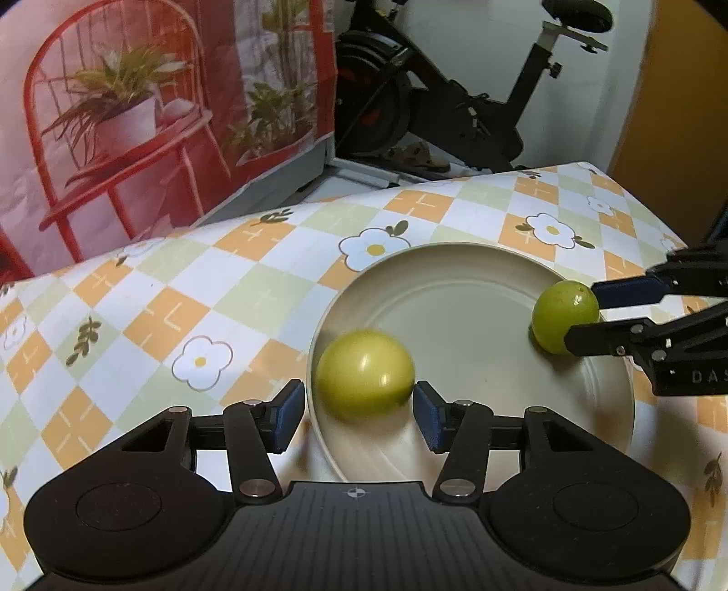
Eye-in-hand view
camera range to the yellow-green fruit at <365, 374> = 144 mm
closer: the beige plate at <455, 273> or the red chair at <144, 151> = the beige plate
distance from camera to the exercise bike at <455, 91> = 787 mm
nearer the camera, the green fruit at <565, 316> or the surface at <296, 85> = the green fruit at <565, 316>
